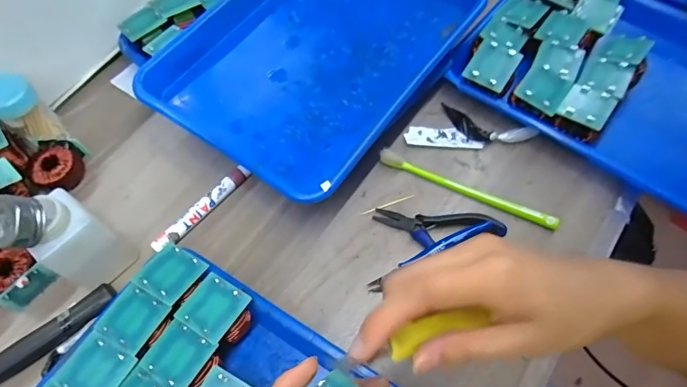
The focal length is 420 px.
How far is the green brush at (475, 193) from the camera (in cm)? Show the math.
Opposite edges: (379, 154), (558, 227)
Actual size across the line of sight: about 19.7 cm
Size in the image = sqrt((558 - 379)^2 + (227 - 154)^2) = 193 px
Depth = focal length * actual size / size in the image = 420 * 19.7 / 193 = 42.9 cm
